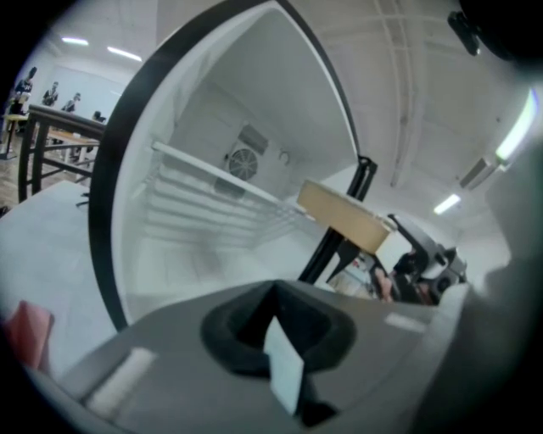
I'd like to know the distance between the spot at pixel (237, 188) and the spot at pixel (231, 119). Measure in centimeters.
Roughly 16.9 cm.
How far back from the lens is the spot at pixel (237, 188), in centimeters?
I'd estimate 32.7 cm.
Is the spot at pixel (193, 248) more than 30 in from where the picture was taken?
nope
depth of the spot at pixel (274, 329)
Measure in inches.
About 9.3 in.
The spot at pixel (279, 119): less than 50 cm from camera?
yep
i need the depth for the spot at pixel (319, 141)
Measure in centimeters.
That's 26.9 cm.
